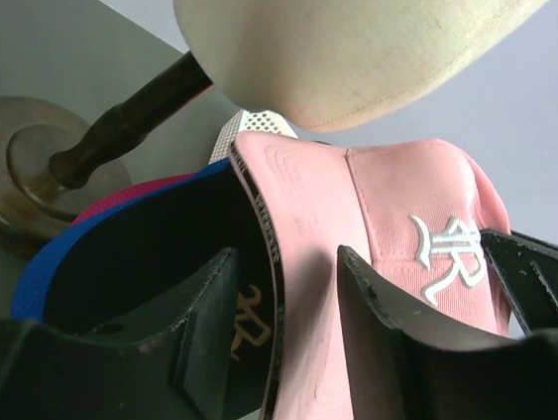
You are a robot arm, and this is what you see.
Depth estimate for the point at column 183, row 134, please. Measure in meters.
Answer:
0.571 m
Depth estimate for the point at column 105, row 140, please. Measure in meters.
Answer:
0.300 m
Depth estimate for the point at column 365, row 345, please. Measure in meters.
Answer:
0.100 m
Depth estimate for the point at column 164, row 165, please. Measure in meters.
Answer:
0.498 m
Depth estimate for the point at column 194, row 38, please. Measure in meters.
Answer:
0.222 m
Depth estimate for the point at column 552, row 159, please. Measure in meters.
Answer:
0.658 m
